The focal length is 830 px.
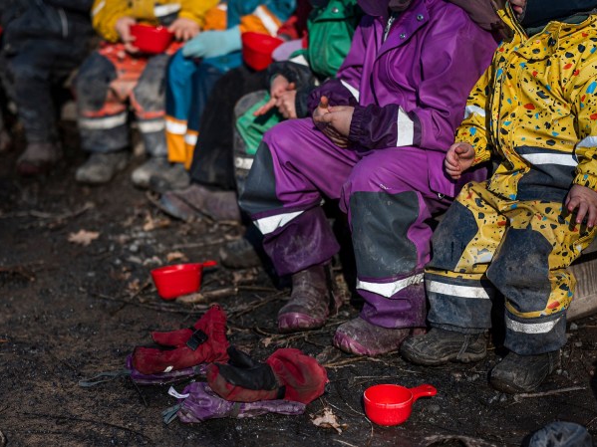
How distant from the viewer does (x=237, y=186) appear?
487cm

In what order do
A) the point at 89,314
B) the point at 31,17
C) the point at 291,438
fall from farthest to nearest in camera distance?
the point at 31,17 → the point at 89,314 → the point at 291,438

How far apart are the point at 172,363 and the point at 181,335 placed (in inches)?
8.1

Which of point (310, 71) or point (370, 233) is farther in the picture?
point (310, 71)

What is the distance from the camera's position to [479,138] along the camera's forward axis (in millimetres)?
3623

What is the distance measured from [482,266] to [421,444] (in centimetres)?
82

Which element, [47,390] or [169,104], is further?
[169,104]

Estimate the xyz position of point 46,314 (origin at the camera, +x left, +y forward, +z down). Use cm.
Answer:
(132, 430, 47)

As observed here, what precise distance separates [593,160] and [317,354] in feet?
4.68

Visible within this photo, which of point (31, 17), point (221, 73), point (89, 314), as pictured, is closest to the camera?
point (89, 314)

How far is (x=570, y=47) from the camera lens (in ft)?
10.8

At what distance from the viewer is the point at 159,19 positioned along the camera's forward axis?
20.0ft

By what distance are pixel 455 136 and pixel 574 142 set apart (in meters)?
0.55

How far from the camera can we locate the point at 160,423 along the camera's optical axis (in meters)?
3.21

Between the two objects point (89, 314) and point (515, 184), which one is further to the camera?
point (89, 314)

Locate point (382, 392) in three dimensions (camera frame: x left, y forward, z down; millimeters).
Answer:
(-328, 3278, 664)

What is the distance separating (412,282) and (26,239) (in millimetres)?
2841

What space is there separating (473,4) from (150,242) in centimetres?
257

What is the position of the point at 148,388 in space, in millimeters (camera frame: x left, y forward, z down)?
(630, 3465, 693)

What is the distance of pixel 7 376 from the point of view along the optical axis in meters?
3.63

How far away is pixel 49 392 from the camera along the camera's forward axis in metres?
3.48

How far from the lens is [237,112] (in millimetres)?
4811

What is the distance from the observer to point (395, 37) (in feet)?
12.4
